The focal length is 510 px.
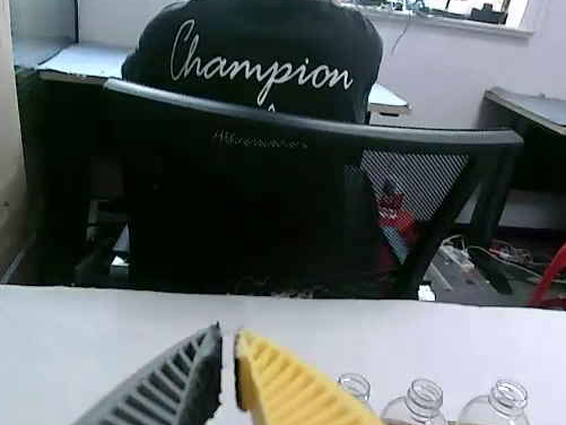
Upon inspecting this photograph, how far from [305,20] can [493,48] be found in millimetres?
1551

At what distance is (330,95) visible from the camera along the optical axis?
2.943ft

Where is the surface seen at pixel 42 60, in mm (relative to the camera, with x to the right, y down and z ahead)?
(-767, -484, 1620)

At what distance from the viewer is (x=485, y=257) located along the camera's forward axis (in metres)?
2.264

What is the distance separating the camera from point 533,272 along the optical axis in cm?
227.2

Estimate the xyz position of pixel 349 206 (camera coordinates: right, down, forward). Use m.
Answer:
(0.089, -0.008, 0.684)

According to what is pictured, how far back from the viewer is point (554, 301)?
1.920 m

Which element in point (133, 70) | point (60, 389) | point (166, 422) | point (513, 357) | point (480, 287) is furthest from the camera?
point (480, 287)

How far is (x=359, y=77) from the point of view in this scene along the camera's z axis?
0.928 metres

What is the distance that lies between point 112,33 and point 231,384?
1916 mm

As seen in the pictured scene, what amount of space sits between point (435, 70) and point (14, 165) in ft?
5.397

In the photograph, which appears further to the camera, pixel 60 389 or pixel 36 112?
pixel 36 112

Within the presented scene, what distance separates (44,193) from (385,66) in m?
1.404

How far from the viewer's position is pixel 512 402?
0.973 feet

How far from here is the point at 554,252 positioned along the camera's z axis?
2.500 m

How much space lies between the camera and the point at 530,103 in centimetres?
209.1

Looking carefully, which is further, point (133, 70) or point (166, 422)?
point (133, 70)

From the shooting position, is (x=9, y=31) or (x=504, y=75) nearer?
(x=9, y=31)

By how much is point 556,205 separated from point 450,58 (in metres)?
0.904

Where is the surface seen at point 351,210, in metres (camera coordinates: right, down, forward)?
(0.093, -0.002, 0.692)

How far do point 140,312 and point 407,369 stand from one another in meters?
0.261

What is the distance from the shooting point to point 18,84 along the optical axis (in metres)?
1.388

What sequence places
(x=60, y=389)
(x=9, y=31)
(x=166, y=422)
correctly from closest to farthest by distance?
(x=166, y=422), (x=60, y=389), (x=9, y=31)
